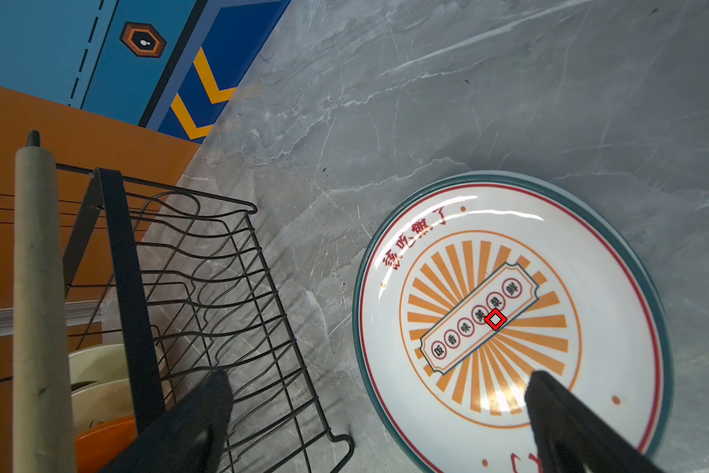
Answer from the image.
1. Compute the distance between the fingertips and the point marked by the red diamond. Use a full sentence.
Distance from the claw tips to the point marked by the red diamond is estimated at 112 mm.
